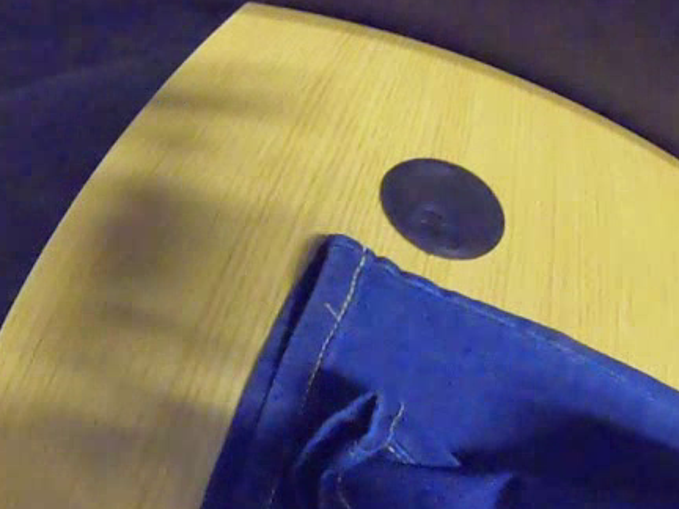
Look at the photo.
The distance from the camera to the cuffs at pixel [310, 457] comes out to 13 cm.
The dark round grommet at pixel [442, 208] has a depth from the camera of 20 cm.
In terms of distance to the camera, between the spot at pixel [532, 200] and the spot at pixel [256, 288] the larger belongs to the spot at pixel [532, 200].
